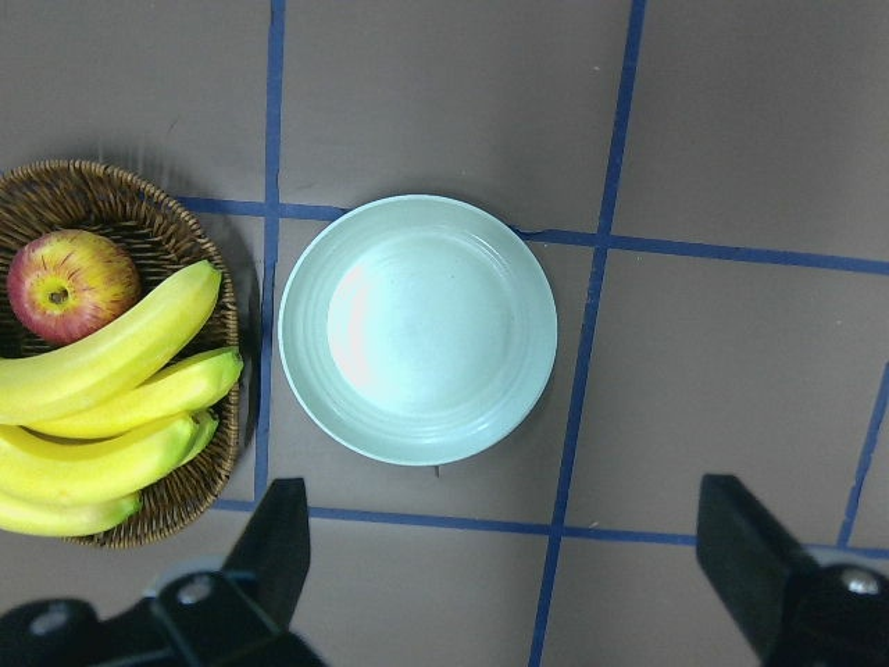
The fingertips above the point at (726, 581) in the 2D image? yes
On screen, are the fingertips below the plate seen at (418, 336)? yes
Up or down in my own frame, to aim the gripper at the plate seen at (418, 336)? down
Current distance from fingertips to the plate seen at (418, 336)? 32.5 cm
